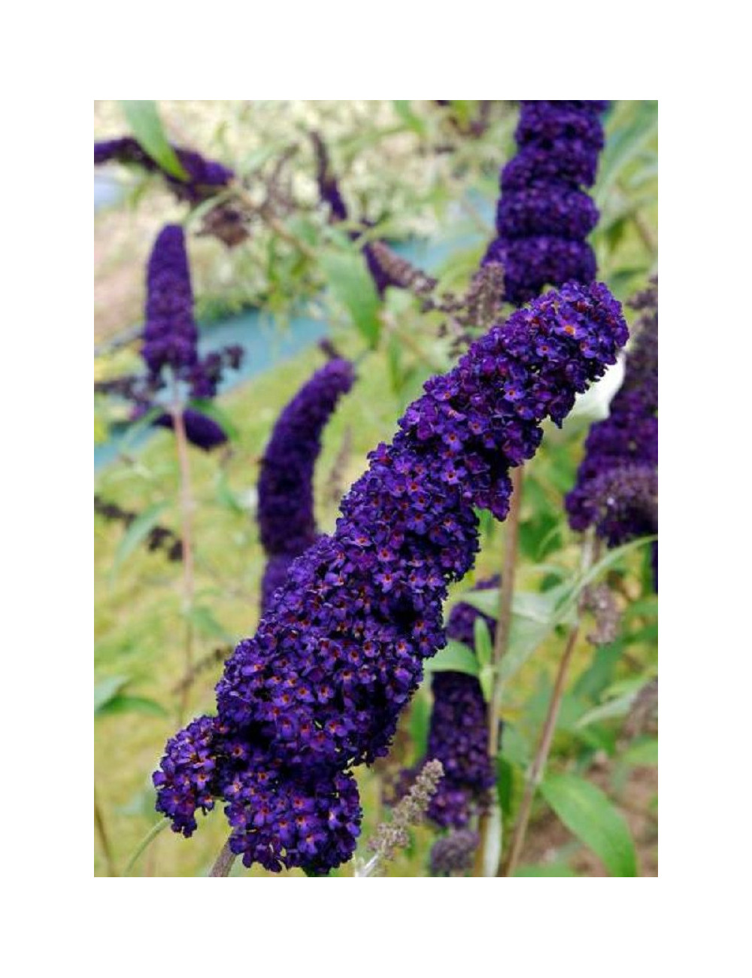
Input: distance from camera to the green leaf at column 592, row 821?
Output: 30.8 inches, roughly.
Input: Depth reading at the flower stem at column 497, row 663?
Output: I'd say 29.4 inches.
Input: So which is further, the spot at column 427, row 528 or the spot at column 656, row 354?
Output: My answer is the spot at column 656, row 354.
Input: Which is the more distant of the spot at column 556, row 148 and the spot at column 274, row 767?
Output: The spot at column 556, row 148 is farther.
